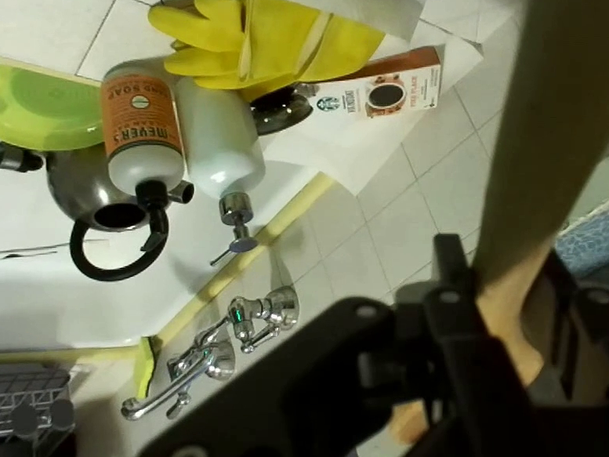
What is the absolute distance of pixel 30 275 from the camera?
1.163m

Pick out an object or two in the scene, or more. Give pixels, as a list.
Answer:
- spoon (569,85)

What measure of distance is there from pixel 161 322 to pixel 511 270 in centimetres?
118.0

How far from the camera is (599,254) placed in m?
0.332

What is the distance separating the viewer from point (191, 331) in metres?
1.196

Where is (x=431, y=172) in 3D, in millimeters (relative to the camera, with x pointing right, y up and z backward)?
(166, 74, -734)

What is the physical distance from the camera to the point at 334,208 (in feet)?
2.907

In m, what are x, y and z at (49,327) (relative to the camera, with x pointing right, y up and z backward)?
(-0.490, -0.192, -1.213)

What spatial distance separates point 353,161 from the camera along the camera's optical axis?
2.685 ft

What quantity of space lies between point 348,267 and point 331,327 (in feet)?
2.405

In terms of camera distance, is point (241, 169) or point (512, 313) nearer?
point (512, 313)

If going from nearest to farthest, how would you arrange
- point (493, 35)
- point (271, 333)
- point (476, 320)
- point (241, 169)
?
point (476, 320)
point (241, 169)
point (493, 35)
point (271, 333)

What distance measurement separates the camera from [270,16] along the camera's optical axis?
0.537 metres

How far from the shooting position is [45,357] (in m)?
1.225

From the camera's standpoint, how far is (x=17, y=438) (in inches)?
46.82

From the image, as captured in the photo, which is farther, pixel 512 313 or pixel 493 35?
pixel 493 35

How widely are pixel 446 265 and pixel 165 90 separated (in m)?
0.513

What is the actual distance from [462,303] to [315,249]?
790mm
